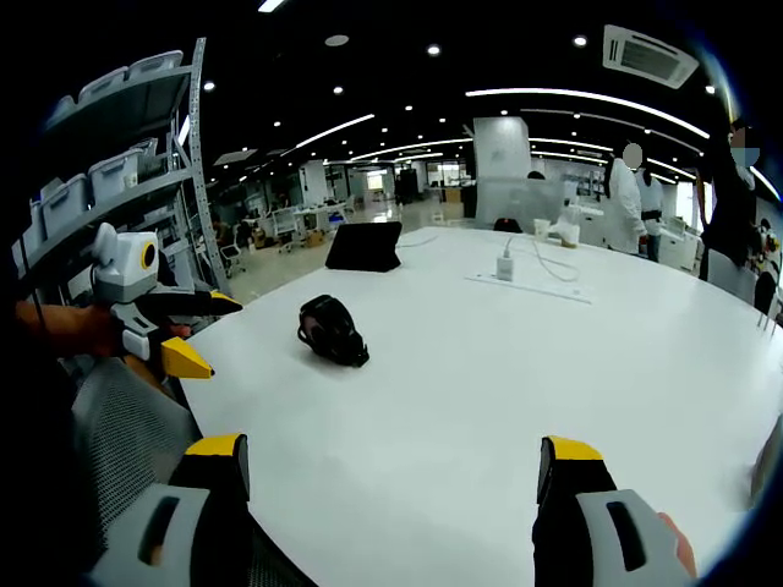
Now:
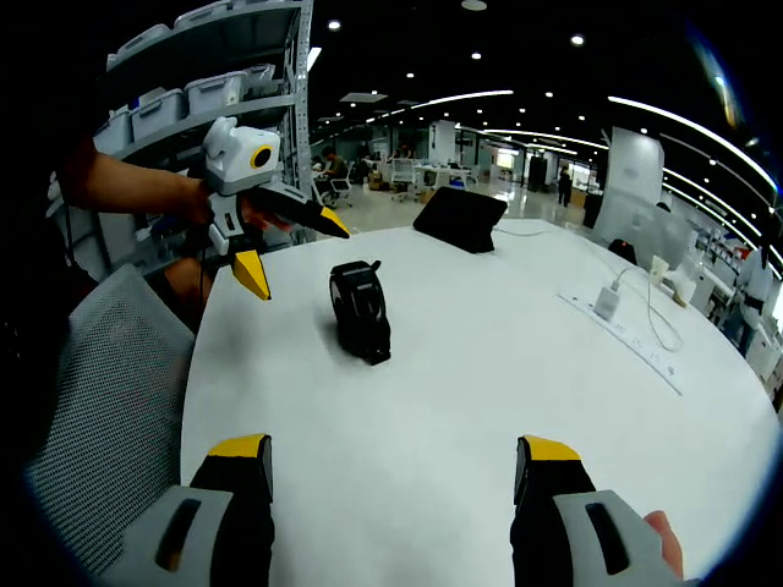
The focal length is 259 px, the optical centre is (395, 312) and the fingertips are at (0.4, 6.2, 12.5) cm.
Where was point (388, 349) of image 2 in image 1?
[365, 351]
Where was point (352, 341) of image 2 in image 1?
[341, 353]
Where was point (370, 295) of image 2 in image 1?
[342, 314]
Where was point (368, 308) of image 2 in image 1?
[345, 324]
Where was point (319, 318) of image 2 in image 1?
[296, 354]
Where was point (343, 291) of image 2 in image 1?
[320, 319]
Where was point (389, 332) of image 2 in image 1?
[361, 339]
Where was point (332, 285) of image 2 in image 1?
[305, 320]
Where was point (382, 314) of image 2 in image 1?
[352, 329]
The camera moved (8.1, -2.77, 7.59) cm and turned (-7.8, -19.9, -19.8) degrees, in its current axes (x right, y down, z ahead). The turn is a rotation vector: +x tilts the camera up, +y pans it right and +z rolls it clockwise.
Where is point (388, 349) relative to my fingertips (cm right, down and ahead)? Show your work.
Match in image 1: (365, 351)
Lens distortion: small
With the camera's turn undone = (365, 351) rotated by (7.8, 19.9, 19.8) degrees = (449, 319)
Shift in x = 449 − 388 = 61 px
Pixels from centre = 449 − 395 = 54 px
Depth = (focal length × move right − pixels from centre × move ahead) / shift = (259 × 8.1 − 54 × 7.59) / 61 = (2097.9 − 409.86) / 61 = 1688.04 / 61 = 27.7 cm
Right of the camera = (x − centre x) × depth / focal length = (388 − 395) × 27.7 / 259 = -0.7 cm
Down from the camera = (y − centre y) × depth / focal length = (349 − 312) × 27.7 / 259 = 4.0 cm
From the fingertips = (right, down, depth) − fingertips = (-0.7, 4.0, 27.7) − (0.4, 6.2, 12.5) = (-1.1, -2.2, 15.2) cm
Between the fingers? no
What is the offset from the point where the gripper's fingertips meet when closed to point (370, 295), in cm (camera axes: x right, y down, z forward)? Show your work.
Match in image 1: (342, 314)
Lens distortion: small
With the camera's turn undone = (342, 314) rotated by (7.8, 19.9, 19.8) degrees = (440, 276)
Shift in x = 440 − 370 = 70 px
Pixels from centre = 440 − 395 = 45 px
Depth = (focal length × move right − pixels from centre × move ahead) / shift = (259 × 8.1 − 45 × 7.59) / 70 = (2097.9 − 341.55) / 70 = 1756.35 / 70 = 25.1 cm
Right of the camera = (x − centre x) × depth / focal length = (370 − 395) × 25.1 / 259 = -2.4 cm
Down from the camera = (y − centre y) × depth / focal length = (295 − 312) × 25.1 / 259 = -1.6 cm
From the fingertips = (right, down, depth) − fingertips = (-2.4, -1.6, 25.1) − (0.4, 6.2, 12.5) = (-2.8, -7.8, 12.6) cm
Between the fingers? no
